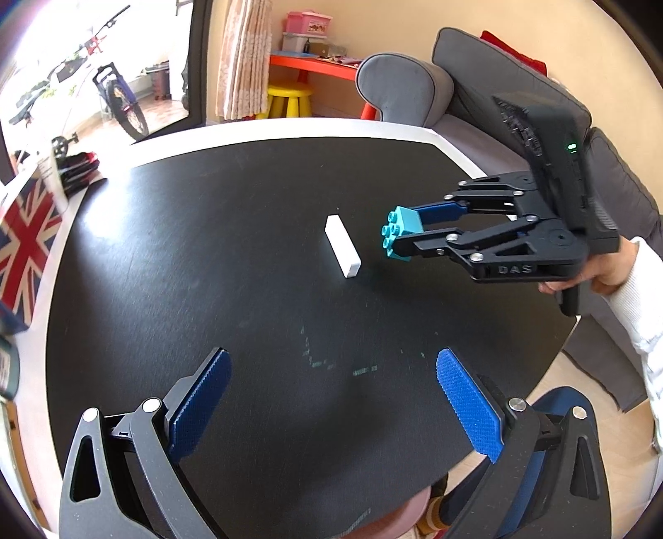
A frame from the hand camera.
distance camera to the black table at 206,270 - 19 cm.
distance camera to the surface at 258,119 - 116 cm.
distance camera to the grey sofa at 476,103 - 76 cm.
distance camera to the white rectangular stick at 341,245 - 21 cm.
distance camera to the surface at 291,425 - 14 cm.
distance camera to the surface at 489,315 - 22 cm.
